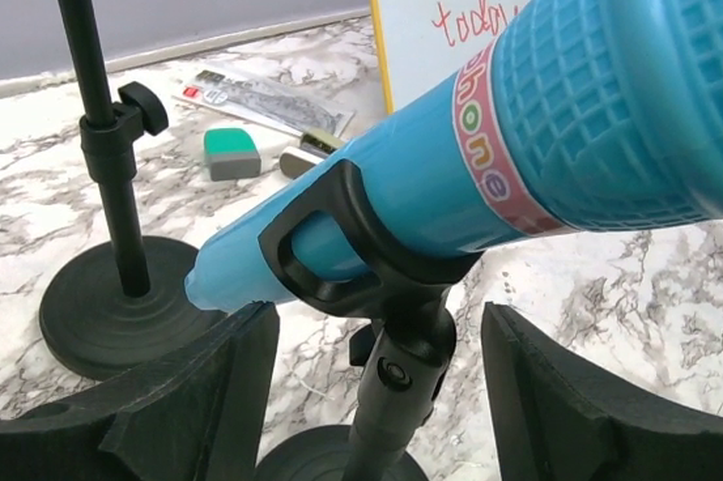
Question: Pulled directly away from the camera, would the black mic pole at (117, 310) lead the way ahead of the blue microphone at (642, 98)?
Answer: Yes

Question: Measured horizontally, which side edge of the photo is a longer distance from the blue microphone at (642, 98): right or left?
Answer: Left

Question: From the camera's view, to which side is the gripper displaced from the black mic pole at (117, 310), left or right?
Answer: Right

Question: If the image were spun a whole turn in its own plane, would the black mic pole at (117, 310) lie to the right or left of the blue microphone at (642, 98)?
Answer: Left

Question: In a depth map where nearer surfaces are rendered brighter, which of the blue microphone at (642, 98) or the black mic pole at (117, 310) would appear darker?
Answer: The black mic pole

